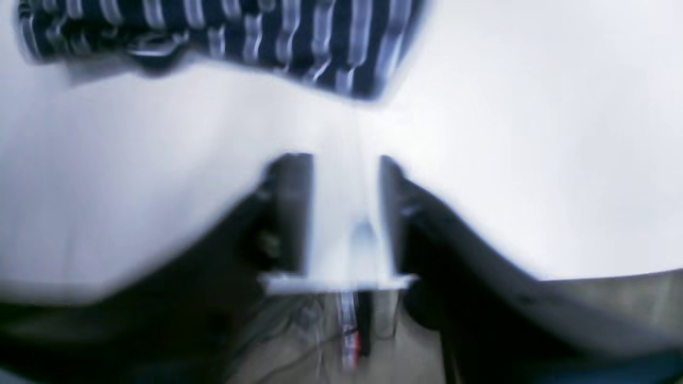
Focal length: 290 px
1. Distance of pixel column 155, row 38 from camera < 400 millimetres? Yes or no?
yes
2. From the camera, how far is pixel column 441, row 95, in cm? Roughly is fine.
Roughly 18 centimetres from the viewpoint.
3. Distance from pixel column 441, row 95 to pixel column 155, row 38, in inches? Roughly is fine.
7 inches
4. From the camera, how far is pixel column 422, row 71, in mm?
Depth: 186 millimetres.
